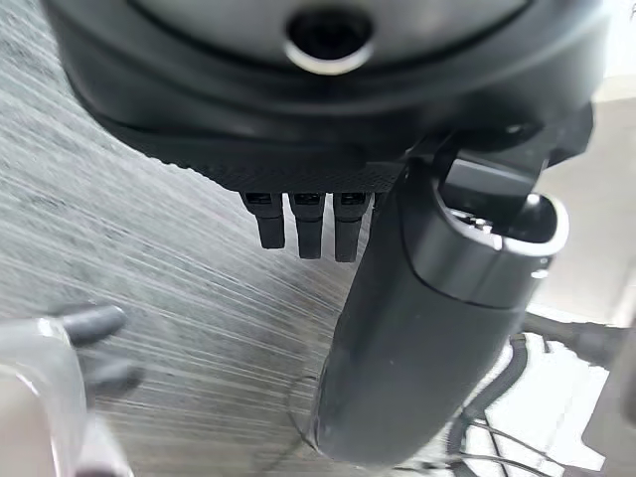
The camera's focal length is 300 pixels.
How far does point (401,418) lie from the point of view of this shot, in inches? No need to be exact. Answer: 3 inches
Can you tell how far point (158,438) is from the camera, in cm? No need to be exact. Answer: 60 centimeters
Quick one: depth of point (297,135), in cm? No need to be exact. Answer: 5 centimeters
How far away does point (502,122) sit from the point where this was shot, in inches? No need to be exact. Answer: 2 inches
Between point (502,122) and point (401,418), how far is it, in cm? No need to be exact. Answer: 7 centimeters
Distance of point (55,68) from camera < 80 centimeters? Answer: Yep
